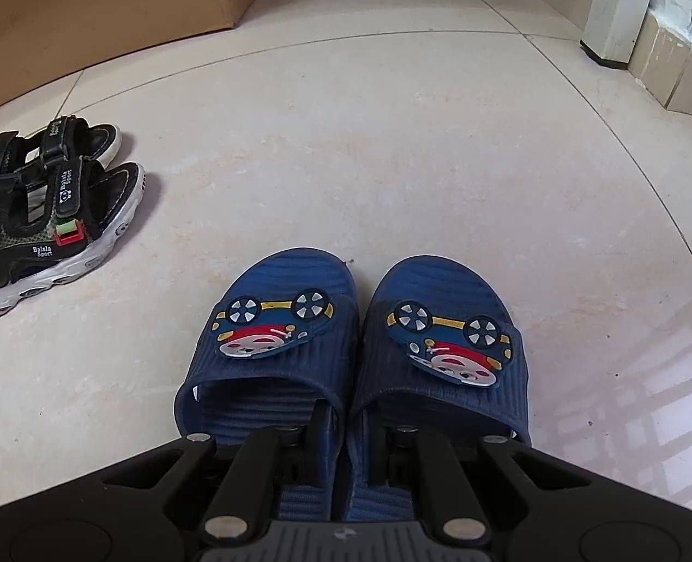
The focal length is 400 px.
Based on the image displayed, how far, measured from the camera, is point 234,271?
253mm

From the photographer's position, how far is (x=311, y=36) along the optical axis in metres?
0.42

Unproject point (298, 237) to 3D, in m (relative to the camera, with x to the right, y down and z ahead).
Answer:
(-0.031, -0.029, 0.262)

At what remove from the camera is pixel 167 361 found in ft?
0.73

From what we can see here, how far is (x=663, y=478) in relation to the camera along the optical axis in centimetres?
16.2

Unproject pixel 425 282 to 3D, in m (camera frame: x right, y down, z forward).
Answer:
(0.035, 0.000, 0.178)

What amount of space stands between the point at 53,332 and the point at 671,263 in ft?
1.53

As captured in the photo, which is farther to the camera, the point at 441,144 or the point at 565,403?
the point at 441,144

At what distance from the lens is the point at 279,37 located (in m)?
0.42

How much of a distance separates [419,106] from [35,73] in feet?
2.02

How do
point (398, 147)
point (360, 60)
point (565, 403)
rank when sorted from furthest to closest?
1. point (360, 60)
2. point (398, 147)
3. point (565, 403)

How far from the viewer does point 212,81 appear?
380 mm

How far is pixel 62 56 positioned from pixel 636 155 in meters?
0.76

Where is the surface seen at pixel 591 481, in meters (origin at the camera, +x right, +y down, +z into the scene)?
(0.049, 0.039, 0.062)

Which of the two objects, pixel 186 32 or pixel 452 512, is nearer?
pixel 452 512

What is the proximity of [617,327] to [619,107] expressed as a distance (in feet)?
0.91

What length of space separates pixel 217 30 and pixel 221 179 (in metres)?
0.32

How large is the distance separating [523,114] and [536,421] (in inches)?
10.55

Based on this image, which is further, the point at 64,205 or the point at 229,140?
the point at 229,140

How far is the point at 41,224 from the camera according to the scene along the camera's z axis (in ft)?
0.74

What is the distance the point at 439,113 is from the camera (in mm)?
321

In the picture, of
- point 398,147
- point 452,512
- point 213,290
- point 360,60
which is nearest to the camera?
point 452,512

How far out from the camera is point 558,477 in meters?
0.07
